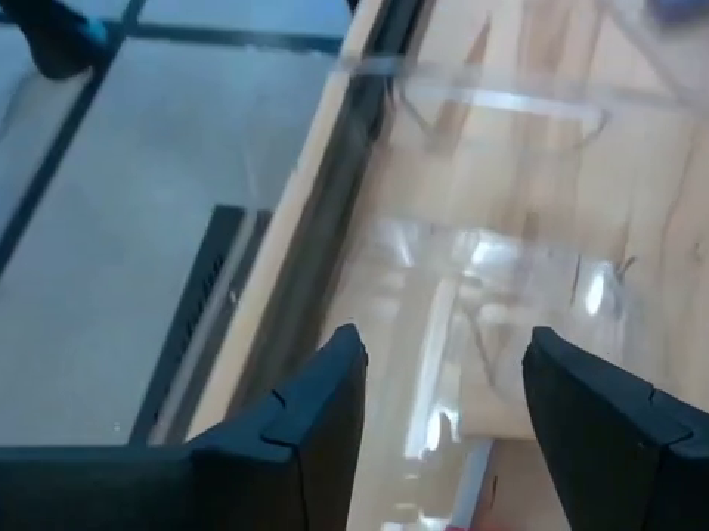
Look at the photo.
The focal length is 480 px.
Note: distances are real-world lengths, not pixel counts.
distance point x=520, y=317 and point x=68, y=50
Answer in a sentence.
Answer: The vector from point x=520, y=317 to point x=68, y=50 has a length of 174.9 cm.
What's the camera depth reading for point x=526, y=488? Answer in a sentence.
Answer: The estimated depth of point x=526, y=488 from the camera is 20.2 cm.
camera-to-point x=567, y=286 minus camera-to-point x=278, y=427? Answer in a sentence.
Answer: Along the optical axis, point x=567, y=286 is offset behind point x=278, y=427 by 16.5 cm.
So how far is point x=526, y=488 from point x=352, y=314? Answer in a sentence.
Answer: The segment joining point x=526, y=488 and point x=352, y=314 has a length of 11.6 cm.
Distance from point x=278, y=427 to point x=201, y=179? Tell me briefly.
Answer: Point x=201, y=179 and point x=278, y=427 sit about 132.9 cm from each other.
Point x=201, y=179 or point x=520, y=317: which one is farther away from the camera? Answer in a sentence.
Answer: Out of point x=201, y=179 and point x=520, y=317, the one further from the camera is point x=201, y=179.
